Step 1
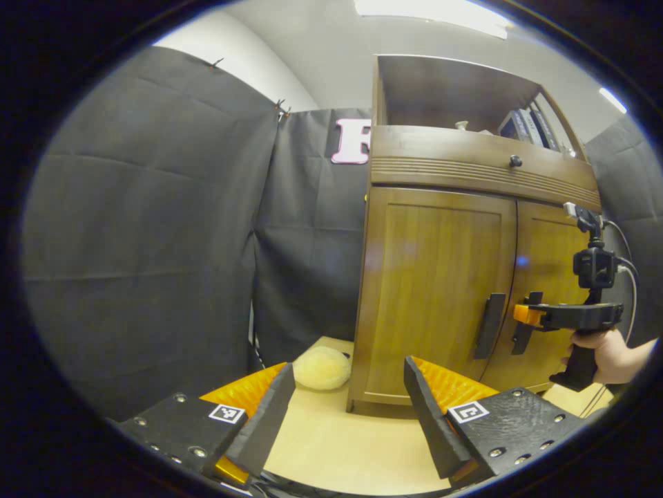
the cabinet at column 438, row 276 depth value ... 0.391 m.
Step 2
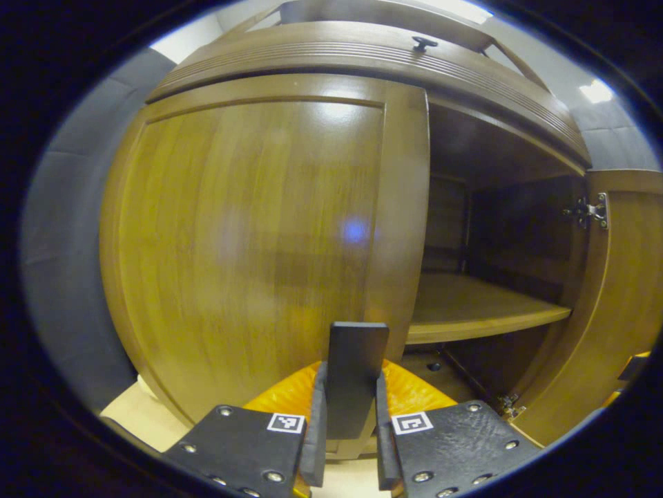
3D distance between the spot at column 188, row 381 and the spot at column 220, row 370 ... 0.059 m.
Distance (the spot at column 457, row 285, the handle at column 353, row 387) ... 0.321 m.
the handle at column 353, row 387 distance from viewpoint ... 0.108 m.
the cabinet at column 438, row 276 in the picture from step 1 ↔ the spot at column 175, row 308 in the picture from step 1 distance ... 0.895 m.
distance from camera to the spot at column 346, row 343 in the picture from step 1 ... 1.003 m.
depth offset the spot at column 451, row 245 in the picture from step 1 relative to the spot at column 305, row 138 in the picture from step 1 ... -0.775 m.
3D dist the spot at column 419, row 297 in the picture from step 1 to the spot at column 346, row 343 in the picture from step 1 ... 0.740 m.
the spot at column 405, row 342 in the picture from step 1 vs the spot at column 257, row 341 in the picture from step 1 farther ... The spot at column 257, row 341 in the picture from step 1.
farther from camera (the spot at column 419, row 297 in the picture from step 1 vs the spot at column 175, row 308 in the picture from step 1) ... The spot at column 175, row 308 in the picture from step 1.
